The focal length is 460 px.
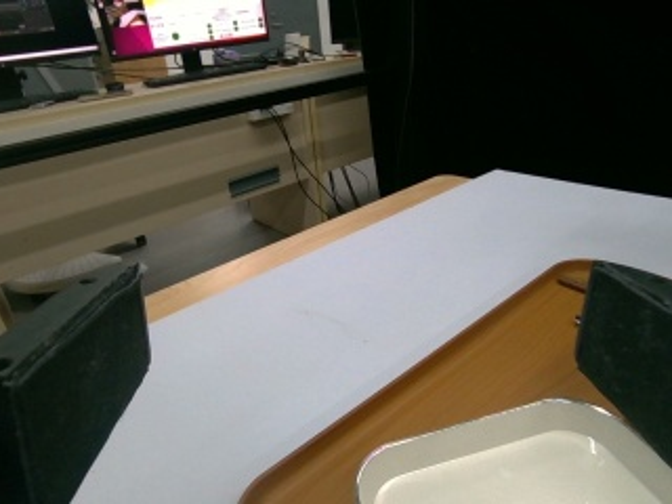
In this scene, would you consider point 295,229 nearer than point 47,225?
No

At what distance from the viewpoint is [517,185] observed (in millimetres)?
651

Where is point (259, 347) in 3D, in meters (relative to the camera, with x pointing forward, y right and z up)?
(0.375, -0.064, -0.079)

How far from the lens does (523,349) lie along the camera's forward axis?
13.36 inches

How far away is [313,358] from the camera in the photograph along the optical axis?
0.357 metres

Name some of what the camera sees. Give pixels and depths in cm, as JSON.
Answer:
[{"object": "white square plate", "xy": [519, 465], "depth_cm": 25.3}]

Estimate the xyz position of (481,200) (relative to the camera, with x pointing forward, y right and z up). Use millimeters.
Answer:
(618, 194, 69)

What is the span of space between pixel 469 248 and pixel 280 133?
1.212 meters

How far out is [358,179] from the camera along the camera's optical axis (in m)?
2.089

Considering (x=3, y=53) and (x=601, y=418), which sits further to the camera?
(x=3, y=53)

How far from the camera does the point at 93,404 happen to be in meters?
0.071

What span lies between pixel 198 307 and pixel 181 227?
6.506 feet

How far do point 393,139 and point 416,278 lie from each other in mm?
1161

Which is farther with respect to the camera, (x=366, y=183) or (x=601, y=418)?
(x=366, y=183)

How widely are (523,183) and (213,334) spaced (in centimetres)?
48.3

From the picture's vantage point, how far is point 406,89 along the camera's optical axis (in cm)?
143.0

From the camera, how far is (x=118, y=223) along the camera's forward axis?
1.348 metres

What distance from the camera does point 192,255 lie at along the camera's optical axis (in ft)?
6.603
